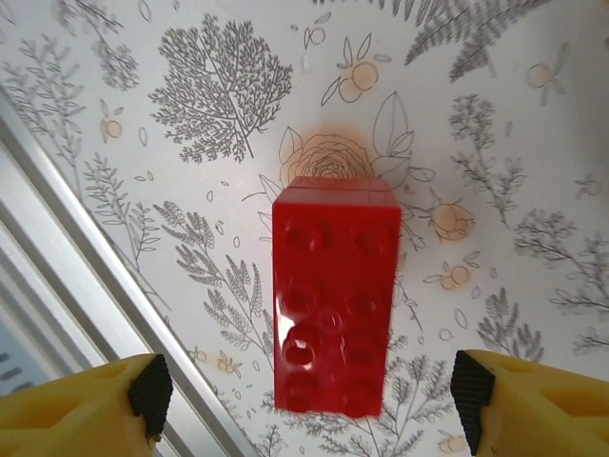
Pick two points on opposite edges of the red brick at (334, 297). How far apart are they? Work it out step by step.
Physical size ≈ 3.0 cm
Opposite edges: (273, 293), (392, 301)
Apparent size = sqrt((392 - 273)^2 + (301 - 293)^2) = 119 px
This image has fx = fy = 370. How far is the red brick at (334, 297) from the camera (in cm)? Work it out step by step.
Distance = focal length * physical size / apparent size = 370 * 3.0 / 119 = 9.3 cm
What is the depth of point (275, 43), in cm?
15.0
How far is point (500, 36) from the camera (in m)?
0.140
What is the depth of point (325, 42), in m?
0.148
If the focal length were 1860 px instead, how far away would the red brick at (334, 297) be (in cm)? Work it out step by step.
Distance = focal length * physical size / apparent size = 1860 * 3.0 / 119 = 46.9 cm
